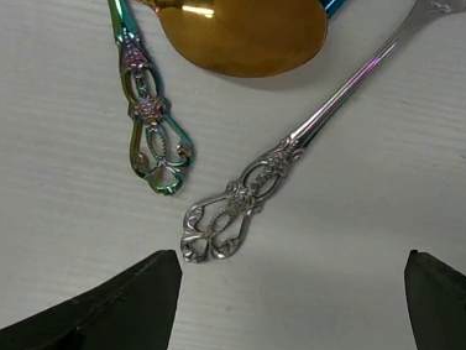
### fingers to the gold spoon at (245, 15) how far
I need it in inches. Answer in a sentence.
Measured at the fingertips, my distance to the gold spoon at (245, 15) is 3.3 in.

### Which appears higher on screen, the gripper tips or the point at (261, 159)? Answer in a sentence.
The point at (261, 159) is higher in the frame.

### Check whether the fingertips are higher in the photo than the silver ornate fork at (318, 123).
No.

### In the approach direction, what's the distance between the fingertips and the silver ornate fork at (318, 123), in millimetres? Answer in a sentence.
Counting only the direction the gripper points, the silver ornate fork at (318, 123) is ahead of the jaw tips by 65 mm.

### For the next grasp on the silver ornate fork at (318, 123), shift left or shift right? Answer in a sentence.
For alignment with the silver ornate fork at (318, 123), the direction of travel is right.

